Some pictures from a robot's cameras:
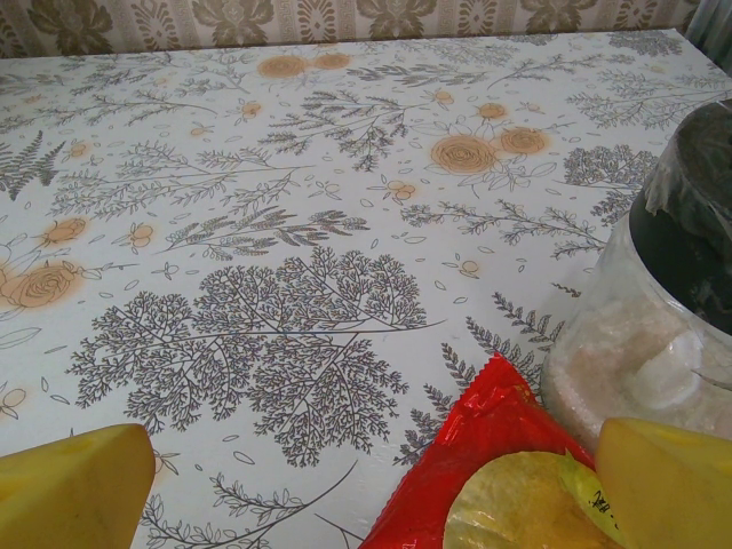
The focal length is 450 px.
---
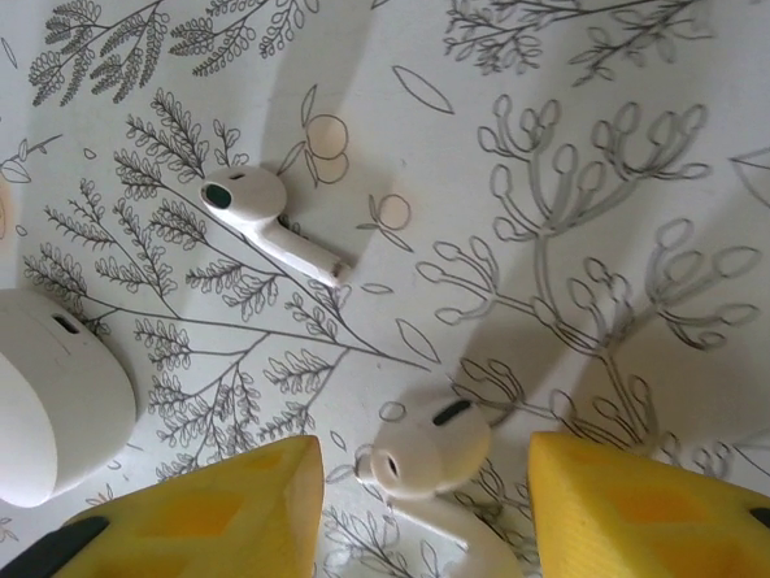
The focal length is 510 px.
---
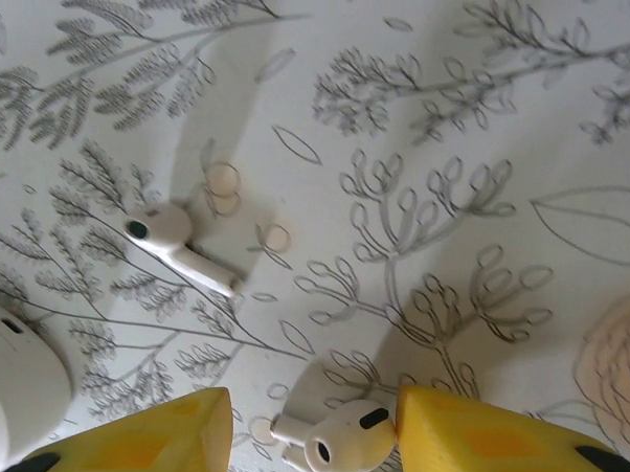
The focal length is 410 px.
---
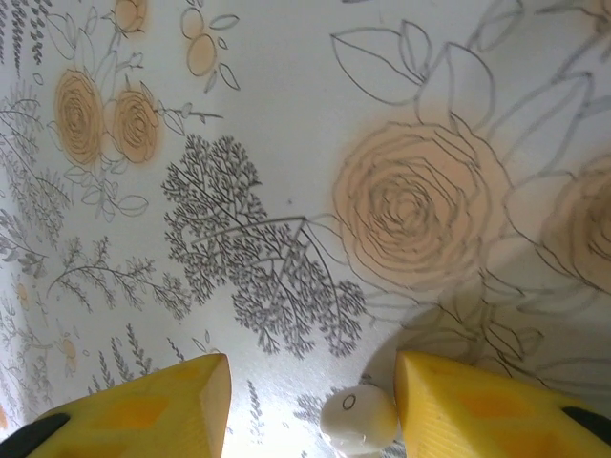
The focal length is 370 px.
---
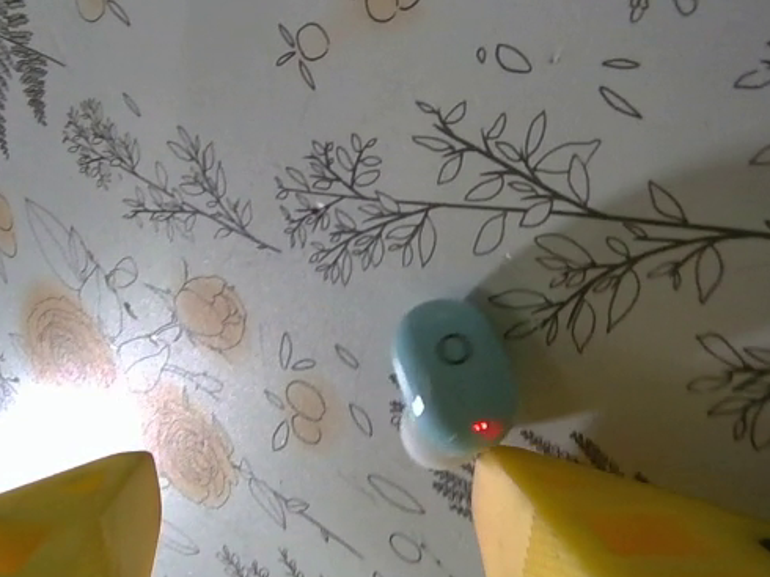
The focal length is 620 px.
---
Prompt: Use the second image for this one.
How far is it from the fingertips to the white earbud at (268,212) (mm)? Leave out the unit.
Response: 55

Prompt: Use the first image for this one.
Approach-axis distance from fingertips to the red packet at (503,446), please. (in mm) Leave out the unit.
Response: 38

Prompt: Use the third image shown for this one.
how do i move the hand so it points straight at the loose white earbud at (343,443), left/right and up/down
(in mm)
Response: 6 to the right / 5 down

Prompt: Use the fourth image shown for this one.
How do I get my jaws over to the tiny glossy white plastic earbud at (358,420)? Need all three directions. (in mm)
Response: 11 to the right / 12 down / 5 back

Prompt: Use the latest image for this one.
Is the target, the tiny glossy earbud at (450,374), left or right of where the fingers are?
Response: right

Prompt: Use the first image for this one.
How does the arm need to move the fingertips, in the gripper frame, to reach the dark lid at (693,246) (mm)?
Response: 68 to the right / 37 up / 17 forward

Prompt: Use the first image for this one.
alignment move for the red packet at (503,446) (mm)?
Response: 43 to the right / 41 down

